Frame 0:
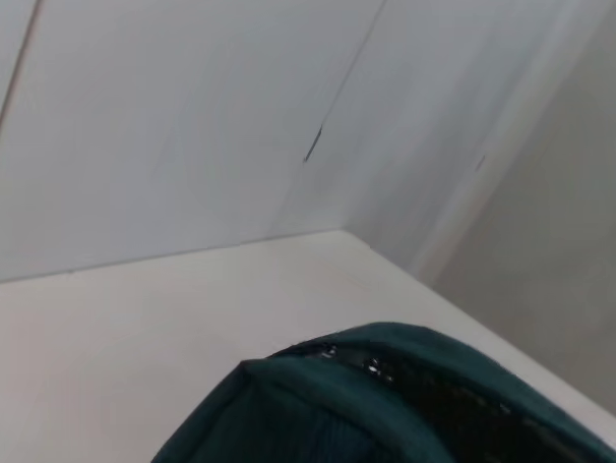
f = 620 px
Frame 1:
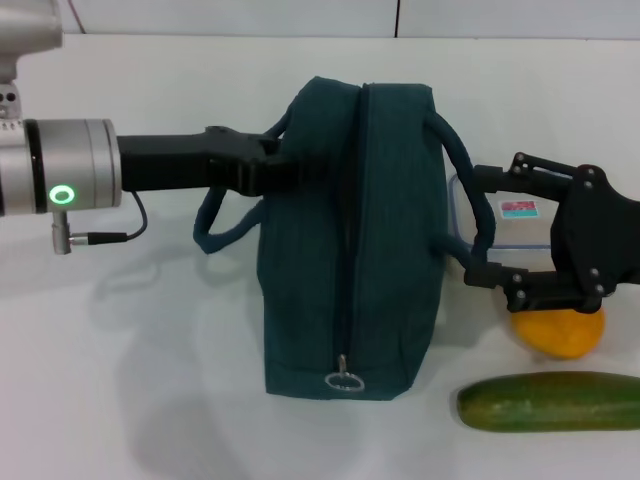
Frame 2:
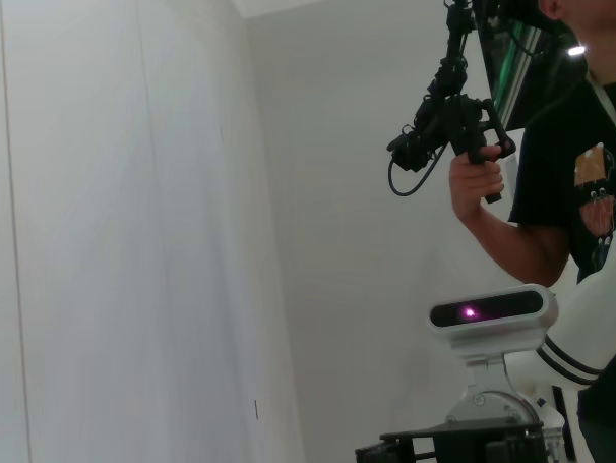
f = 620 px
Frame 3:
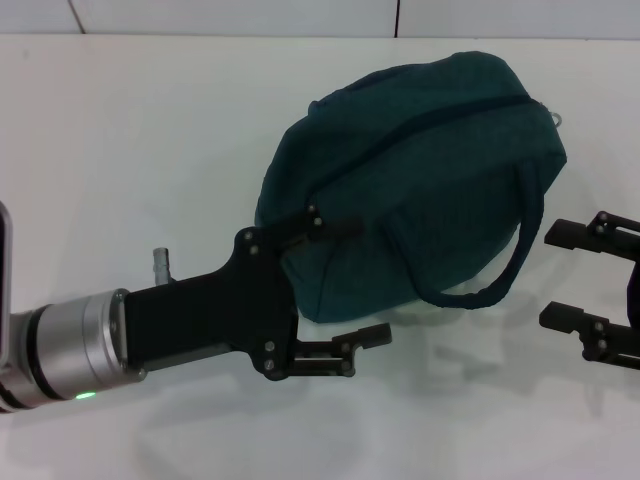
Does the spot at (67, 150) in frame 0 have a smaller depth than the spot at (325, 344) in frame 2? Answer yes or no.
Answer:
Yes.
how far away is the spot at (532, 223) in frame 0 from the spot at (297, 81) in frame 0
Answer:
Approximately 1.069 meters.
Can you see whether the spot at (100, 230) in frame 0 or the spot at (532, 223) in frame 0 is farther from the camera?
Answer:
The spot at (532, 223) in frame 0.
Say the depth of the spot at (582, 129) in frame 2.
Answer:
Approximately 1.021 meters.
